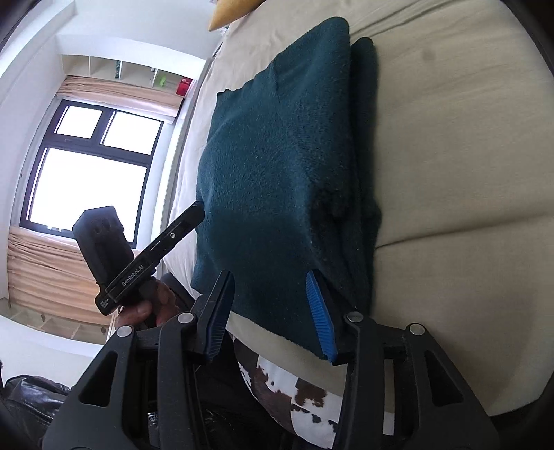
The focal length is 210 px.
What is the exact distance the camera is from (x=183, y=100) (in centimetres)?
236.9

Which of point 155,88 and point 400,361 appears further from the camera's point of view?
point 155,88

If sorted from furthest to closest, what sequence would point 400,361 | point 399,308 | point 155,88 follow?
1. point 155,88
2. point 399,308
3. point 400,361

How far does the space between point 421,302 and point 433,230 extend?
3.8 cm

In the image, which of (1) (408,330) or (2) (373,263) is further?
(2) (373,263)

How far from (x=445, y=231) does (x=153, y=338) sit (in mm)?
144

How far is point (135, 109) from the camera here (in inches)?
82.10

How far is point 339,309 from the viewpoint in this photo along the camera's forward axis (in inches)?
3.60

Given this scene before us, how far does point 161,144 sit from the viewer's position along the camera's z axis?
2.435 metres

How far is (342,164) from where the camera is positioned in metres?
0.117

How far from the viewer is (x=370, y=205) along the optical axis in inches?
4.68

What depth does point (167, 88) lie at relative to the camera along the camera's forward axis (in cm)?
220.8

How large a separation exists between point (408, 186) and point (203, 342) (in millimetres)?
127

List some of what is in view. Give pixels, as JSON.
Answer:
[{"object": "cowhide rug", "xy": [297, 398]}, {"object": "window", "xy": [86, 173]}]

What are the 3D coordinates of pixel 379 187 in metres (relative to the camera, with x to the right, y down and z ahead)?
(0.065, -0.023, 0.115)

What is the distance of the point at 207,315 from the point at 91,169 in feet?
9.719

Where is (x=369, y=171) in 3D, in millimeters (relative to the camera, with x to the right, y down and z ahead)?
(62, -34, 122)

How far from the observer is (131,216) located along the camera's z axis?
2.238 m
